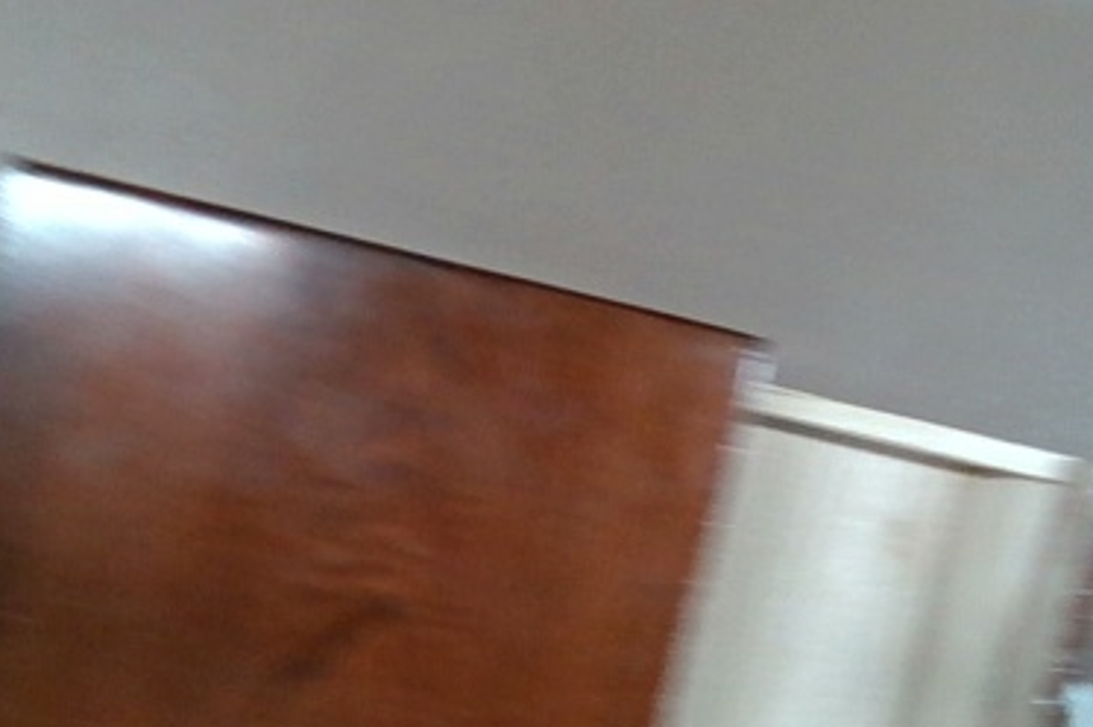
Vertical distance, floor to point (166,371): 0.210 m
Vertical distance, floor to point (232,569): 0.210 m
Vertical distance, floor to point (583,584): 0.210 m
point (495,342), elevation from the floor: 0.211 m
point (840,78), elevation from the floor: 0.000 m
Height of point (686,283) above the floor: 0.000 m
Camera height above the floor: 0.581 m
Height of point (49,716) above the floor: 0.209 m
